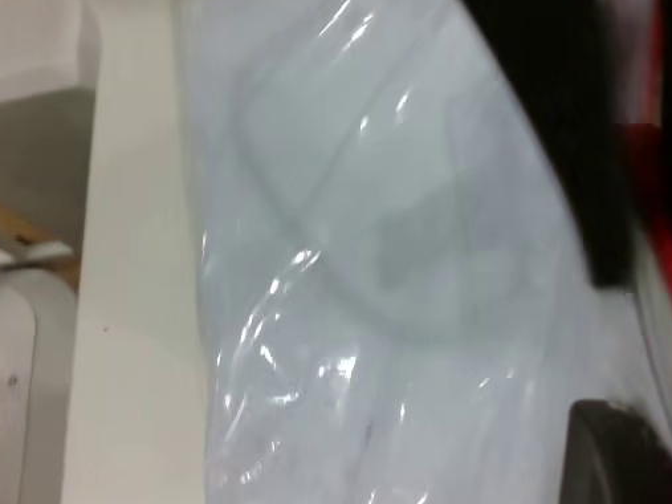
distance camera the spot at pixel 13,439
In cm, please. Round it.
72

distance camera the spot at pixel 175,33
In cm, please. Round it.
37

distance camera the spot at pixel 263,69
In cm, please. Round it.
36

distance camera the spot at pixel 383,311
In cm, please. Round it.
31

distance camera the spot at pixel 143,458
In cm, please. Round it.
30

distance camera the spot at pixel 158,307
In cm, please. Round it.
32

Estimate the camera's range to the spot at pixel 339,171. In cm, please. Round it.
34

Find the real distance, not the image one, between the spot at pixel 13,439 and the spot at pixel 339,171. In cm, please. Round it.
51

